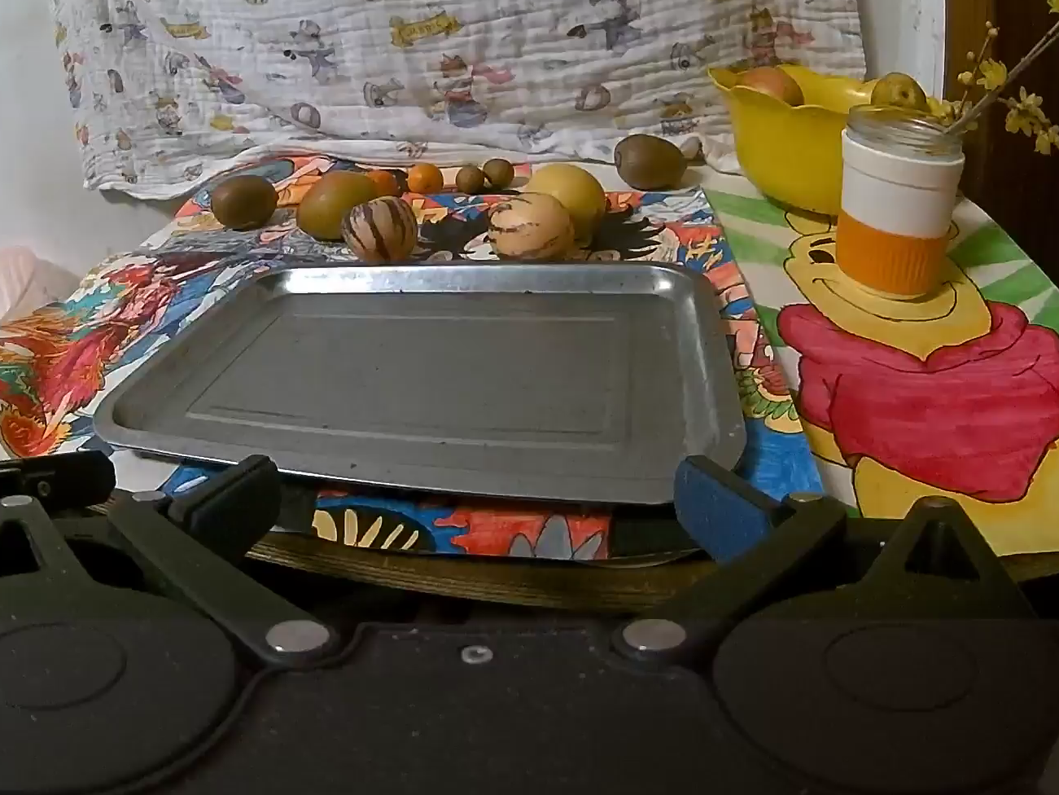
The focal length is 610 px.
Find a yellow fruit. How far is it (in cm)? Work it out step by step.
Location: (571, 189)
Opposite edges: (546, 165), (598, 228)
Size in the image = sqrt((598 - 546)^2 + (228 - 165)^2) = 82 px
Real size: about 5.9 cm
Distance = focal length * real size / size in the image = 610 * 5.9 / 82 = 43.9 cm
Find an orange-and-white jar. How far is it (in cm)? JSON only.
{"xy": [899, 209], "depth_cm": 29.0}
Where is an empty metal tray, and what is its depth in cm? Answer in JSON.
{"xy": [439, 372], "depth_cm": 30.7}
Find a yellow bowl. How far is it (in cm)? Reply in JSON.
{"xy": [789, 144], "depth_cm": 39.8}
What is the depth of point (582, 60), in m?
0.553
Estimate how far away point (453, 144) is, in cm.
61.3
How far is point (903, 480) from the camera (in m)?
0.199
